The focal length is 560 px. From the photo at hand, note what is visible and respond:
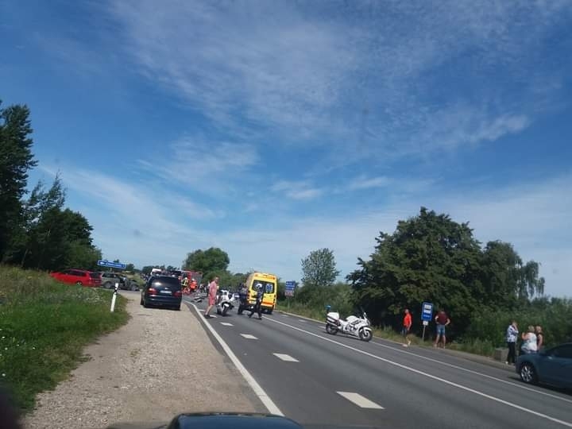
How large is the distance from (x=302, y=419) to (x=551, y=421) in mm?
5113

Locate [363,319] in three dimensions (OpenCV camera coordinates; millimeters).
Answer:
(3728, 5066, 26922)

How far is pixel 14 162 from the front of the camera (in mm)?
54156

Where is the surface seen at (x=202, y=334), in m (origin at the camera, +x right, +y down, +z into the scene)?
(-2.80, 3.99, 18.67)

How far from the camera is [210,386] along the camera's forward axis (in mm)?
9484

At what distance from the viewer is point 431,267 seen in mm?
38781

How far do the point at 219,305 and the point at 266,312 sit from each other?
12573 mm

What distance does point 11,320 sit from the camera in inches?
506

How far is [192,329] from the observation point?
779 inches

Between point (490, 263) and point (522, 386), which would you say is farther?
point (490, 263)

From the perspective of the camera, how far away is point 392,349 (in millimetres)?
23453

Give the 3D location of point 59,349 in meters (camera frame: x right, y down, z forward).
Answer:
(-4.44, 2.64, 10.96)

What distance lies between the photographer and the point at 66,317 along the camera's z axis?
14656 mm

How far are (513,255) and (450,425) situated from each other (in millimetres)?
59311

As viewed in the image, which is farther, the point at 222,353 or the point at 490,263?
the point at 490,263

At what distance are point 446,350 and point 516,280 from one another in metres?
38.8

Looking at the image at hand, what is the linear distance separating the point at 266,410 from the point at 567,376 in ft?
36.7

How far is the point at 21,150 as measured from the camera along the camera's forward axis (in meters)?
54.9

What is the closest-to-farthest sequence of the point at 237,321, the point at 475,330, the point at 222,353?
the point at 222,353 → the point at 237,321 → the point at 475,330

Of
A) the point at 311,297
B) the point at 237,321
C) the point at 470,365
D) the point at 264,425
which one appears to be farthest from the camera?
the point at 311,297

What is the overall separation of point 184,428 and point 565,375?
1537 cm

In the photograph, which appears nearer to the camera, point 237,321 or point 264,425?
point 264,425

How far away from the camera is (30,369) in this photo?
855 centimetres
